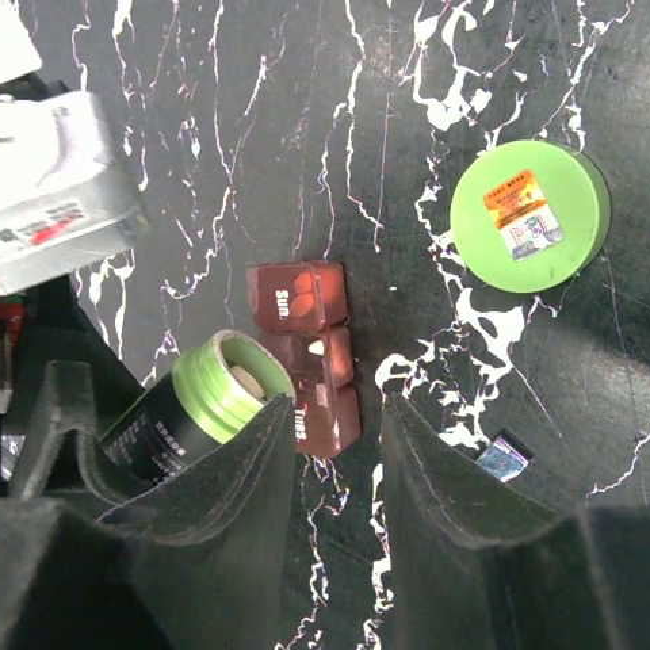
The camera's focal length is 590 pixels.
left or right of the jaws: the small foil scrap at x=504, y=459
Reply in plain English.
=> Confirmed: right.
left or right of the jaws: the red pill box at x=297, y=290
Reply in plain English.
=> Confirmed: left.
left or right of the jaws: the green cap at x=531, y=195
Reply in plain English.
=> Confirmed: right.
